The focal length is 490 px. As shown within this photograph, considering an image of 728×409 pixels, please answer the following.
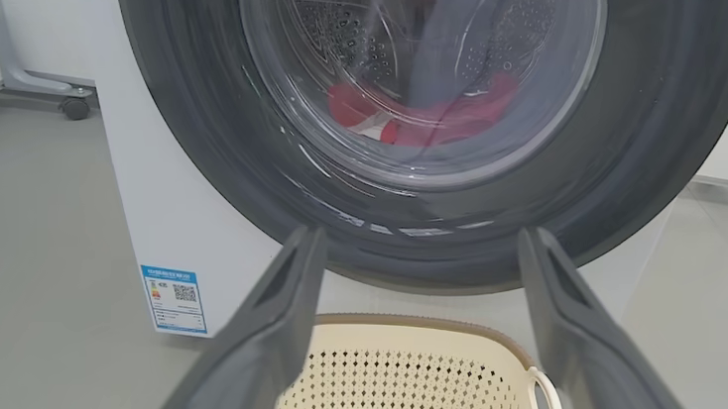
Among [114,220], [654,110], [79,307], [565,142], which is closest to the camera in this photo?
[654,110]

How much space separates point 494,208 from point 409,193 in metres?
0.081

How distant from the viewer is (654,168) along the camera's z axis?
1.083ft

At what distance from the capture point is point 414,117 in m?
0.500

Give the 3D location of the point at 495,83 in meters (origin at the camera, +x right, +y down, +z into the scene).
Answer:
(0.128, -0.117, 0.459)

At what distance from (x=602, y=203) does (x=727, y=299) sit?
68.0 centimetres

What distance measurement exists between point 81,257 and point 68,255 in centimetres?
2.2

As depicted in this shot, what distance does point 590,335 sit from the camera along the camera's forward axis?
0.070m

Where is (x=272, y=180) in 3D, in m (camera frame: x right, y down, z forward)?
(-0.083, -0.021, 0.467)

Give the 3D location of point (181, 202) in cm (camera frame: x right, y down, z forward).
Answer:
(-19.0, -0.2, 54.1)

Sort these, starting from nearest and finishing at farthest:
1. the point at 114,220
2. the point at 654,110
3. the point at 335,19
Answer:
the point at 654,110, the point at 335,19, the point at 114,220

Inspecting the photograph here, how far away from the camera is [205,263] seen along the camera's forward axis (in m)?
0.583

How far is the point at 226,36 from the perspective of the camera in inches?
17.37

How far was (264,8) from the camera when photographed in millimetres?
445

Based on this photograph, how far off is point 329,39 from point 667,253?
835 millimetres

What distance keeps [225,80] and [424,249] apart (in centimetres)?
23.2

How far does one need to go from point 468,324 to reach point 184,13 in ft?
1.355

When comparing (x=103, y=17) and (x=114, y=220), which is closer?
(x=103, y=17)

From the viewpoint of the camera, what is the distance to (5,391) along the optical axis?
0.612 metres

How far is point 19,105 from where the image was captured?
49.84 inches

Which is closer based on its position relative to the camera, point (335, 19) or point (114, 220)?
point (335, 19)

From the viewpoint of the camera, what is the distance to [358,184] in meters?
0.465

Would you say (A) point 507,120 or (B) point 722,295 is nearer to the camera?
(A) point 507,120
